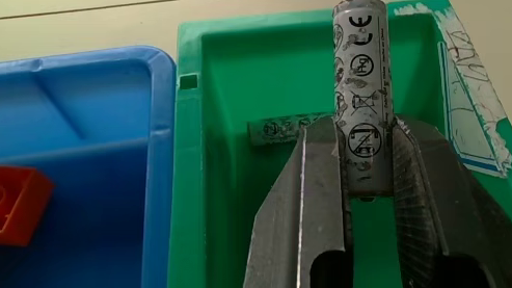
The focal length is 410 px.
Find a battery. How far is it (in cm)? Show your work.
Position in the image: (358, 88)
Opposite edges: (334, 97), (392, 97)
Size in pixels = 392 - 334 = 58 px
True size ≈ 1.3 cm
Depth = focal length · true size / size in pixels = 410 · 1.3 / 58 = 9.2 cm
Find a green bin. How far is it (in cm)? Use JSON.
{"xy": [211, 199], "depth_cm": 13.9}
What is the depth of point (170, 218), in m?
0.13
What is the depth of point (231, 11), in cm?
28.4
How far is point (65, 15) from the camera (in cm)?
28.1
